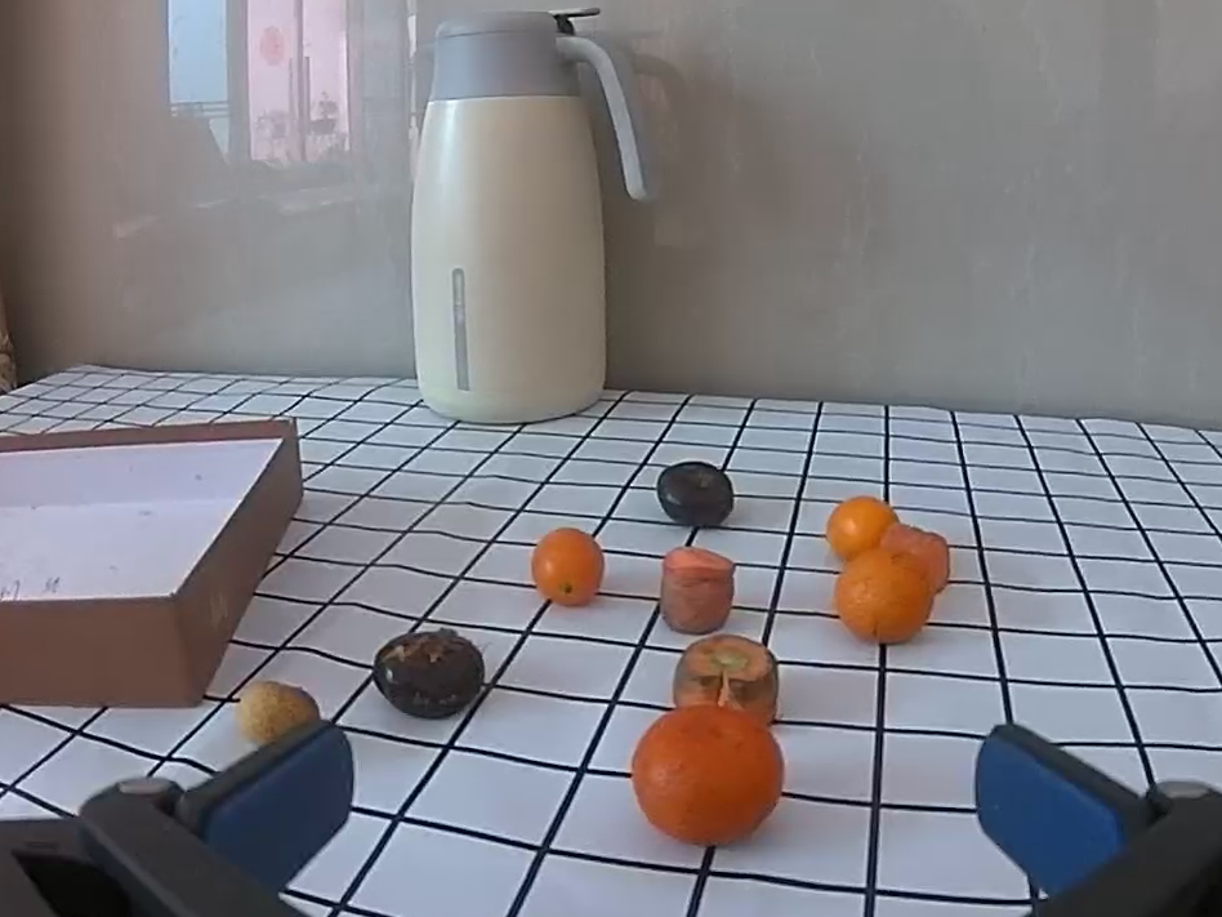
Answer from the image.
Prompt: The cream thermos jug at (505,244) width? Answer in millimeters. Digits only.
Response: 128

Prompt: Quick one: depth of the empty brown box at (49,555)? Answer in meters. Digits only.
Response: 0.428

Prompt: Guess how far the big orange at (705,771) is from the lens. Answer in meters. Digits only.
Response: 0.255

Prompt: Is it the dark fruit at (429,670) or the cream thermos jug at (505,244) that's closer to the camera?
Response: dark fruit

